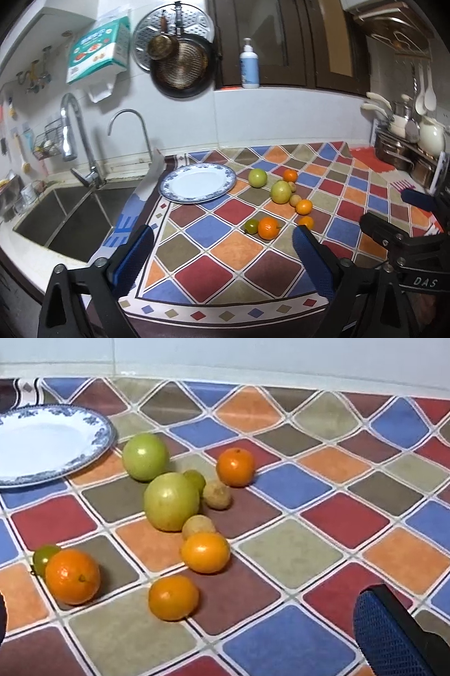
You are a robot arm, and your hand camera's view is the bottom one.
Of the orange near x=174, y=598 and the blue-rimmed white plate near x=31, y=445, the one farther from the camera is the blue-rimmed white plate.
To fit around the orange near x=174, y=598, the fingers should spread 3.8 centimetres.
